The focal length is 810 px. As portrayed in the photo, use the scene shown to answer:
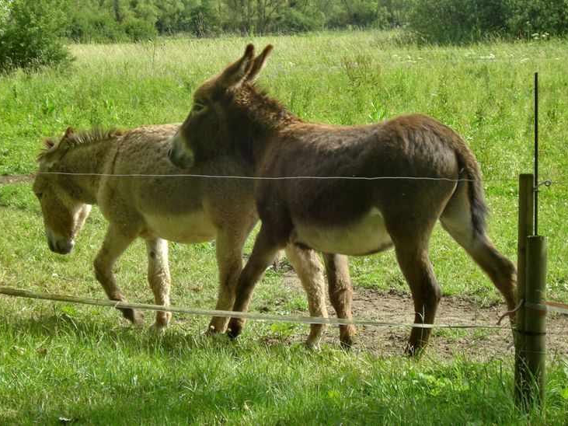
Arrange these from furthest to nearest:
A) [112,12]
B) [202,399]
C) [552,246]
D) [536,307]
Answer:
[112,12] → [552,246] → [202,399] → [536,307]

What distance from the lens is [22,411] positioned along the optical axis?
14.8 ft

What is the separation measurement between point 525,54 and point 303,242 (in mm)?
15446

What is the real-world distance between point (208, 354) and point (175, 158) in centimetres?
177

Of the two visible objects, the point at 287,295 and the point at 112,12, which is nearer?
the point at 287,295

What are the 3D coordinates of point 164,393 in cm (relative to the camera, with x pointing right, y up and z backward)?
(-69, -104, -466)

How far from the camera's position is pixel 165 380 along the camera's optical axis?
4.84m

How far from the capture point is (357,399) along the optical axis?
4.29 meters

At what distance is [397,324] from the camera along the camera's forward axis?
431 cm

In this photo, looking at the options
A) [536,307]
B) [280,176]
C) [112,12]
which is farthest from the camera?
[112,12]

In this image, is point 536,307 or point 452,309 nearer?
point 536,307

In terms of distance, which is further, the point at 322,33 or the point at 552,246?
the point at 322,33

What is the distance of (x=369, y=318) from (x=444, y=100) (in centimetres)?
837

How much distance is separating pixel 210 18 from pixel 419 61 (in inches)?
1692

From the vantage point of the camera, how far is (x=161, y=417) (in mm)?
4259

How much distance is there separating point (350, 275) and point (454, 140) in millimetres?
3039

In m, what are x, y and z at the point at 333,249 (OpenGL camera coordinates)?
(0.35, -0.26, -5.68)

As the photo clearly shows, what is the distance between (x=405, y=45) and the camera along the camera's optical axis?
85.5 ft

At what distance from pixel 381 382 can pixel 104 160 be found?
3.76 m

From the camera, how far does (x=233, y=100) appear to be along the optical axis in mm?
6465

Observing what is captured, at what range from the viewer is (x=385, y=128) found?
537 cm

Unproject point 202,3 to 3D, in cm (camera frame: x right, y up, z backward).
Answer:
(-631, 1618, -6240)

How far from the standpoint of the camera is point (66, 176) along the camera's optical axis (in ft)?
23.9
